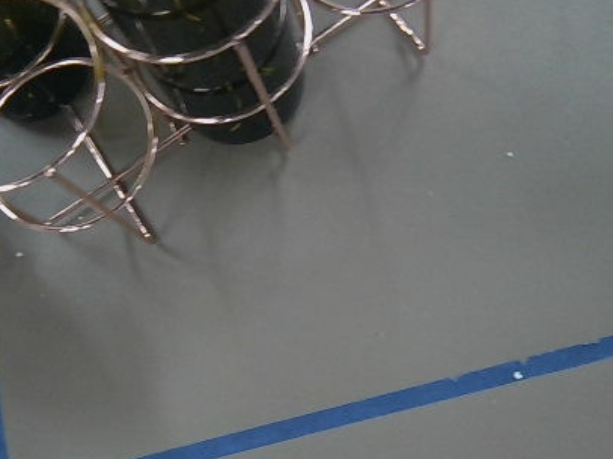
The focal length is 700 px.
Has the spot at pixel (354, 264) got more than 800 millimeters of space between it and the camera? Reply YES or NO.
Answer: NO.
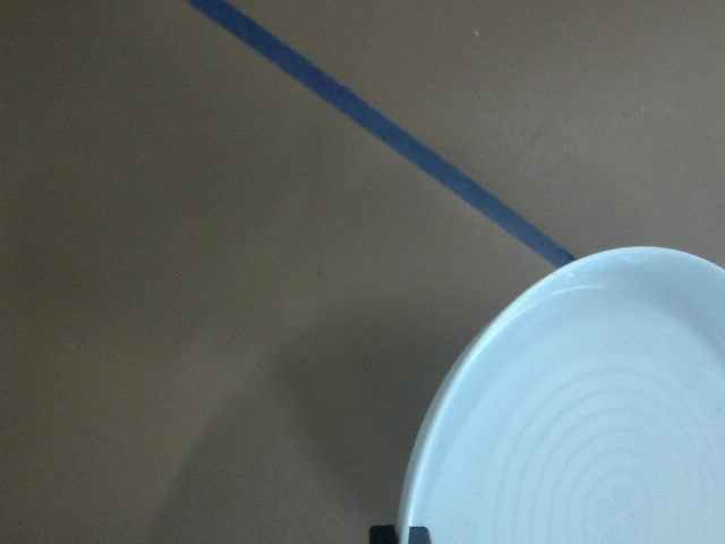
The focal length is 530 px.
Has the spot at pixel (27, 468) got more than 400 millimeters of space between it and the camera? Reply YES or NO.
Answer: NO.
